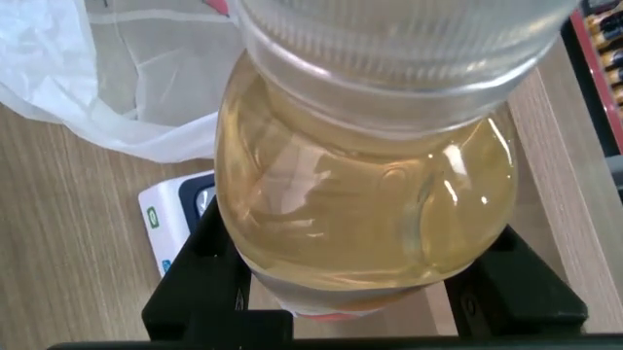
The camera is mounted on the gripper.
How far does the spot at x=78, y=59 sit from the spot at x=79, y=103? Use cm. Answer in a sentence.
I get 2.8 centimeters.
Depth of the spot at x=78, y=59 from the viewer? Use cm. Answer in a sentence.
I'd say 17.9 centimeters.
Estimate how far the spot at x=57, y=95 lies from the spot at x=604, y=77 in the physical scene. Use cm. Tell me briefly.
Somewhere around 191.8 centimeters.
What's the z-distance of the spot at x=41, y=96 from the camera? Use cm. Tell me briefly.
18.4 centimeters or so.
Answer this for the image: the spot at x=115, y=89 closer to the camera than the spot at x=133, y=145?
no
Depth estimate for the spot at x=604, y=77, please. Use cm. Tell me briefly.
Roughly 138.0 centimeters from the viewpoint.
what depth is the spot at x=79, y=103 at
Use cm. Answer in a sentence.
It's about 19.3 centimeters away.
